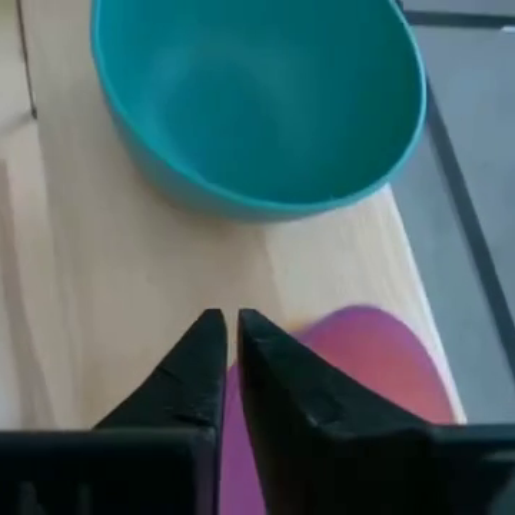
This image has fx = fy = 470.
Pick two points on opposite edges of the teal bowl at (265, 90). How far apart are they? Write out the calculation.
Actual size: about 12.4 cm
Edges: (110, 110), (424, 110)
Size in pixels = 424 - 110 = 314 px
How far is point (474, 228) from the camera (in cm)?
156.9
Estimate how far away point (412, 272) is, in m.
0.257
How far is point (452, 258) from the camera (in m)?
1.515
